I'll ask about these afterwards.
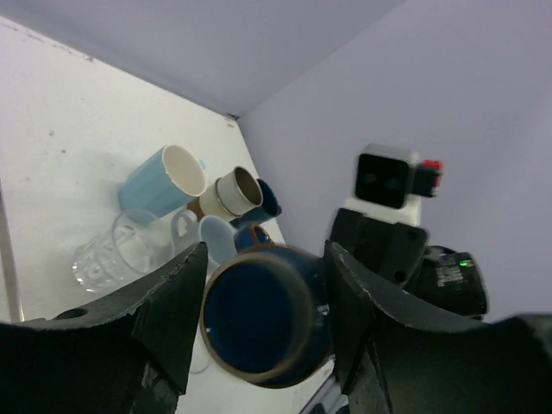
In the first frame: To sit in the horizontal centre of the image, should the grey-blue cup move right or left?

right

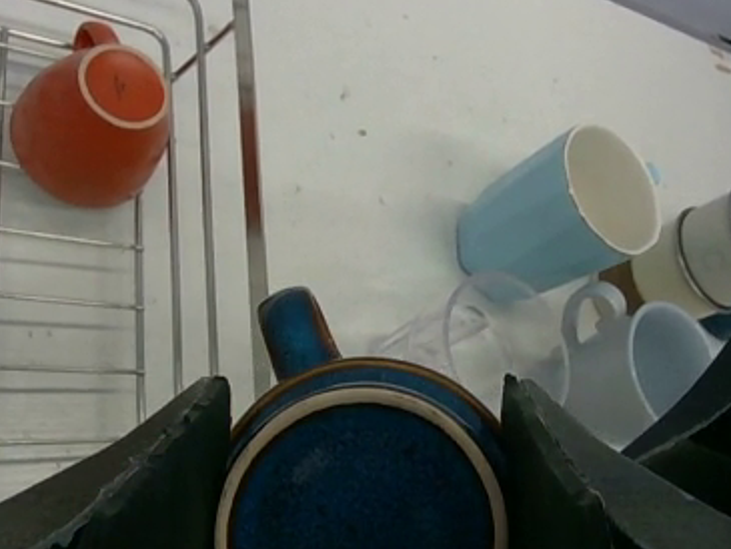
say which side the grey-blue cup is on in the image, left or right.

right

